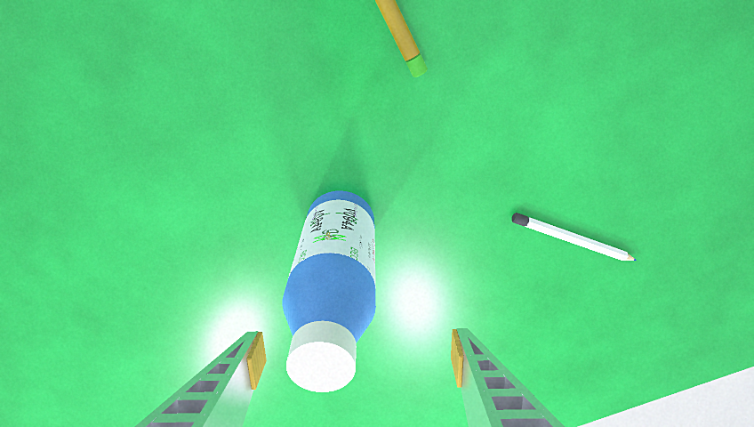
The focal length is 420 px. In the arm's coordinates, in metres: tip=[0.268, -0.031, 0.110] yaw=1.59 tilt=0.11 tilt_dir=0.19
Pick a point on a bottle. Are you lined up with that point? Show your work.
Bottle: at (331, 291)
Where the gripper would land: (364, 178)
Error right in the picture: about -0.014 m
Error up in the picture: about -0.014 m
Picture right, in the arm's axes = (cos(yaw), sin(yaw)) = (cos(1.59), sin(1.59)) = (-0.019, 1.000)
Picture up, in the arm's axes = (-sin(yaw), cos(yaw)) = (-1.000, -0.019)
Move = error right * picture right + error up * picture up = -0.014 * (-0.019, 1.000) + (-0.014) * (-1.000, -0.019) = (0.014, -0.014) m
Goal = tip + move = (0.268, -0.031) + (0.014, -0.014) = (0.282, -0.045) m
Length of the move = sqrt(0.014^2 + (-0.014)^2) = 0.01980 m
Lined up (within 0.02 m)? 0.01980 < 0.02, so yes
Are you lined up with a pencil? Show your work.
Pencil: at (571, 237)
Where the gripper would land: (364, 178)
Error right in the picture: about 0.148 m
Error up in the picture: about -0.046 m
Picture right, in the arm's axes = (cos(yaw), sin(yaw)) = (cos(1.59), sin(1.59)) = (-0.019, 1.000)
Picture up, in the arm's axes = (-sin(yaw), cos(yaw)) = (-1.000, -0.019)
Move = error right * picture right + error up * picture up = 0.148 * (-0.019, 1.000) + (-0.046) * (-1.000, -0.019) = (0.043, 0.149) m
Goal = tip + move = (0.268, -0.031) + (0.043, 0.149) = (0.311, 0.118) m
Length of the move = sqrt(0.043^2 + 0.149^2) = 0.155 m
Lined up (within 0.02 m)? 0.155 >= 0.02, so no
